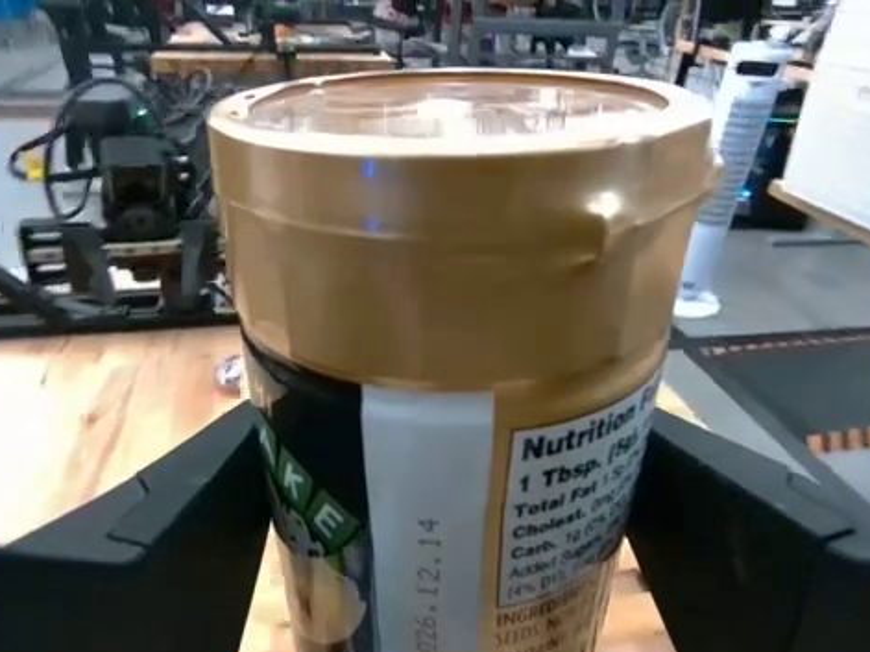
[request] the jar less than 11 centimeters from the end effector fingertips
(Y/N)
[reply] Y
